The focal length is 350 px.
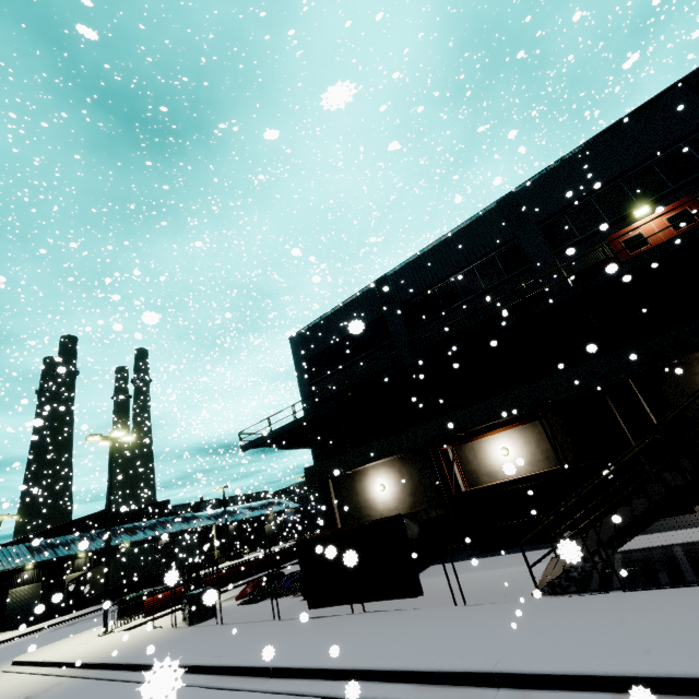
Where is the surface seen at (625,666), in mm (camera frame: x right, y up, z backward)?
(3440, -3957, -4359)

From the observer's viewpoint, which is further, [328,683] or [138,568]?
[138,568]

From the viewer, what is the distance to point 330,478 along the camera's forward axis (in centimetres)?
2102

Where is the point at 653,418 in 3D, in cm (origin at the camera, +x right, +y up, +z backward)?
(1128, -257, -1296)

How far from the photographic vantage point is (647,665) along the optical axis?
4.27m

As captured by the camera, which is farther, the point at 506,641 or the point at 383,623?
the point at 383,623

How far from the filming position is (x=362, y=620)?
29.2 ft

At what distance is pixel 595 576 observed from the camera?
8.10 meters

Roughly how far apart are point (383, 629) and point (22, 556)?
48.3 m

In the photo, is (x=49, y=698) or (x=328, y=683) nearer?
(x=328, y=683)

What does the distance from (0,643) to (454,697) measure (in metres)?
40.2

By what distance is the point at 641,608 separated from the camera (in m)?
5.74

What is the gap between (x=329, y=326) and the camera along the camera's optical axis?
2406cm

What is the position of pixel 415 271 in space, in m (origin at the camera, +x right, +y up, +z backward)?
(3.91, 4.62, -20.66)

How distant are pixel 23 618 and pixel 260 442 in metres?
41.4

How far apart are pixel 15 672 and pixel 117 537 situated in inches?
1299

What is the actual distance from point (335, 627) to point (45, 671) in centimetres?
1385

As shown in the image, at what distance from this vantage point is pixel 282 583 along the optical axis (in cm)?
1694

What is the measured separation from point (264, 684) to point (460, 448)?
12452mm

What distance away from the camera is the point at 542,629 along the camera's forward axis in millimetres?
5926

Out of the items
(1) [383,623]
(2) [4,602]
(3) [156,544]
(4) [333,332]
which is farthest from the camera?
(3) [156,544]

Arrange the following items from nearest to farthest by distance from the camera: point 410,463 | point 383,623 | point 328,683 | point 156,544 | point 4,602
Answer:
point 328,683, point 383,623, point 410,463, point 4,602, point 156,544

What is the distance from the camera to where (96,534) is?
145ft
